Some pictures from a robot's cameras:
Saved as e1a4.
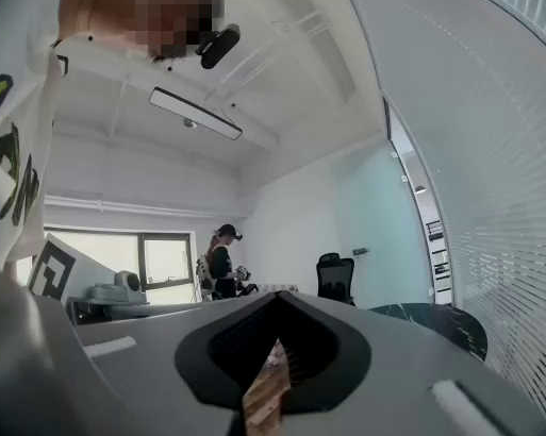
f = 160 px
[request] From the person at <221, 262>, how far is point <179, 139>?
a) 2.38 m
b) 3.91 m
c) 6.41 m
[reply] a
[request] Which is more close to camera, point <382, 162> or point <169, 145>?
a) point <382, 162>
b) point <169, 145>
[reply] a
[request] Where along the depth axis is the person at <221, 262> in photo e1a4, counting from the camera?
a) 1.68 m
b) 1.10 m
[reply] a
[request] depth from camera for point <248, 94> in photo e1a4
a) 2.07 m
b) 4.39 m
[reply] a
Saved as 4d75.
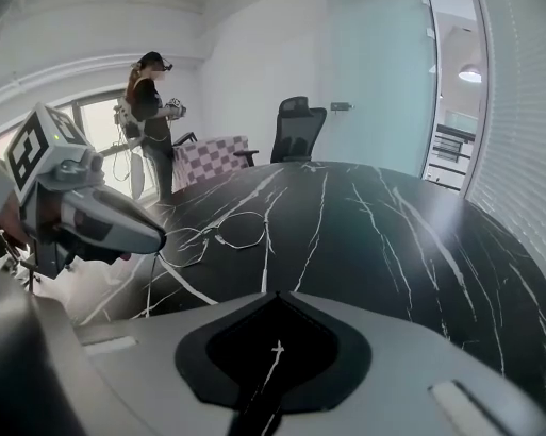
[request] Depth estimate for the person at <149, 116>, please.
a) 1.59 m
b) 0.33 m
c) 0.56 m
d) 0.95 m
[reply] d
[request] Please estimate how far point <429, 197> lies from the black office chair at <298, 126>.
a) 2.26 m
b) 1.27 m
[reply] b
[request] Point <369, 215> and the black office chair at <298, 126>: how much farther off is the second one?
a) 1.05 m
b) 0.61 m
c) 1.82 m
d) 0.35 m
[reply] a
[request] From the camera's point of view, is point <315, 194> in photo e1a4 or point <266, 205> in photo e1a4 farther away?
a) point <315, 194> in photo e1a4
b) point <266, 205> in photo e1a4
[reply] b
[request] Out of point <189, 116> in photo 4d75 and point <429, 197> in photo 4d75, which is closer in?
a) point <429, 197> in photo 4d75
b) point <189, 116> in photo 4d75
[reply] a
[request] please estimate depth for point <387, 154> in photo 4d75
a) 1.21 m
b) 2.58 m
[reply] a
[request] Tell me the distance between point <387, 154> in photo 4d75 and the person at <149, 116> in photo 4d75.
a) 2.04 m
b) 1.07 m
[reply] a
